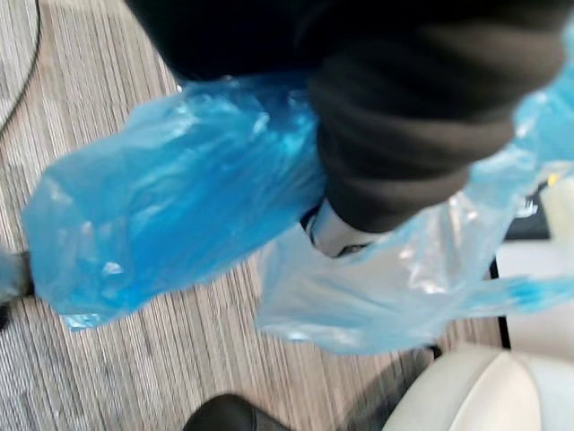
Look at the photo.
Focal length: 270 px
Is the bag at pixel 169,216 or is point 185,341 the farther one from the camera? point 185,341
